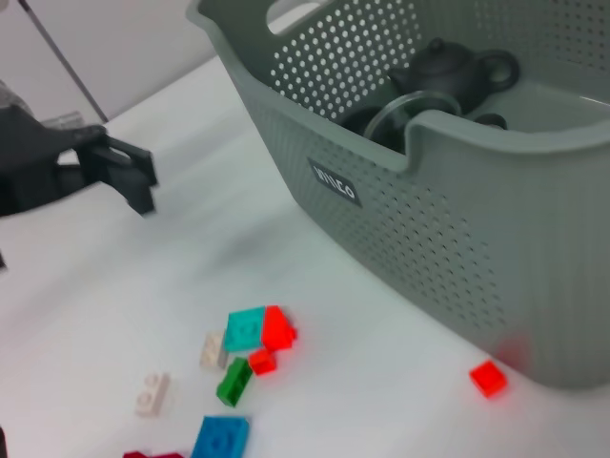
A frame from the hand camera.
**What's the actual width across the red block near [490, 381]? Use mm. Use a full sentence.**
The breadth of the red block near [490, 381] is about 16 mm.

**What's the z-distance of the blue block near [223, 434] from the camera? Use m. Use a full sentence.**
The camera sees the blue block near [223, 434] at a depth of 0.381 m.

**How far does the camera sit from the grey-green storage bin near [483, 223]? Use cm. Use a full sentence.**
The grey-green storage bin near [483, 223] has a depth from the camera of 26.0 cm.

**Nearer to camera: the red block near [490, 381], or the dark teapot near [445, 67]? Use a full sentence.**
Between the red block near [490, 381] and the dark teapot near [445, 67], the lens is nearest to the red block.

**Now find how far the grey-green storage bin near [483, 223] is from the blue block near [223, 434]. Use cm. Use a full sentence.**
Going straight from the blue block near [223, 434] to the grey-green storage bin near [483, 223] covers 22.7 cm.

